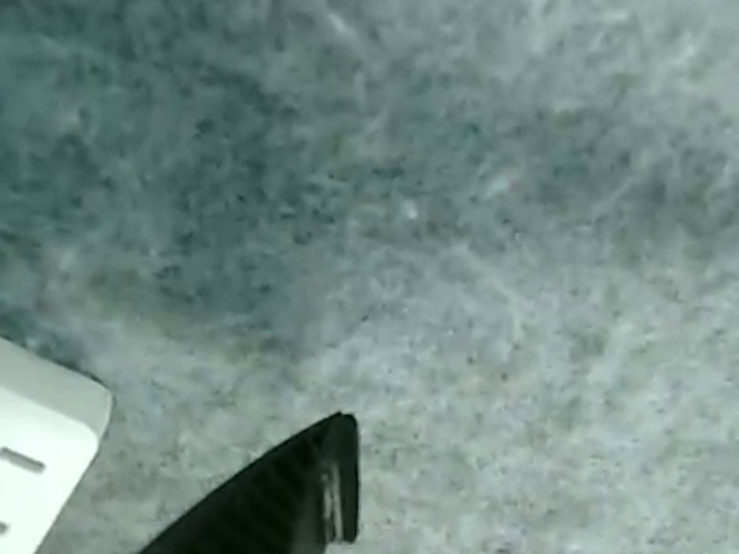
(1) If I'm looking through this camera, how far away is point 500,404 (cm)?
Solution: Approximately 13.6 cm.
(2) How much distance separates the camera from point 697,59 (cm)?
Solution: About 11.6 cm from the camera.
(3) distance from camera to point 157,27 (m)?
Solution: 0.119 m, roughly.
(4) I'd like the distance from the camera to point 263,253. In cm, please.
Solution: The depth is 12.9 cm.
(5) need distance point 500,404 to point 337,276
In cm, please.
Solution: 3.6 cm or so.
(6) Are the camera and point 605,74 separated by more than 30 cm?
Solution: nope
